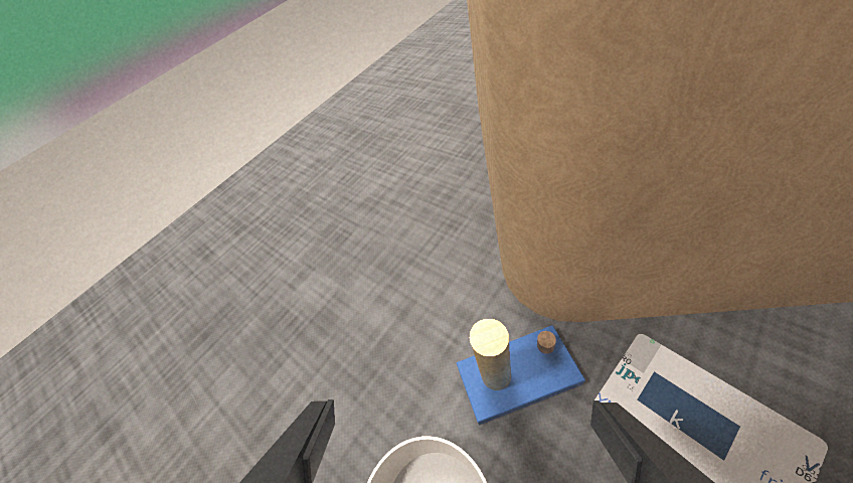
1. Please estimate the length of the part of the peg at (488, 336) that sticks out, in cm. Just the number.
6
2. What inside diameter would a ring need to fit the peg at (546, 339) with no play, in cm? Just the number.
1
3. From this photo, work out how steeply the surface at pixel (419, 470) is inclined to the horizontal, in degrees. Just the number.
0
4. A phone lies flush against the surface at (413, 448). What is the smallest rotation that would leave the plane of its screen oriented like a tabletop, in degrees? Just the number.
82
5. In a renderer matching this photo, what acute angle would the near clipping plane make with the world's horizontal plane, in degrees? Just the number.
39
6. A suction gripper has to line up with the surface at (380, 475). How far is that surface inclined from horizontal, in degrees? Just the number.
84
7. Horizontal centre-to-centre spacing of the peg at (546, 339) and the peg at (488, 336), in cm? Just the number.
3
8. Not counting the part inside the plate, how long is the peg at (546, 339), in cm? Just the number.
1
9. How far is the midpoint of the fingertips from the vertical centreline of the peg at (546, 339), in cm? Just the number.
7
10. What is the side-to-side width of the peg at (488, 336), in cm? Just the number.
2
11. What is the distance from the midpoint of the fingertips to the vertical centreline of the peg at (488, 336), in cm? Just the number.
4
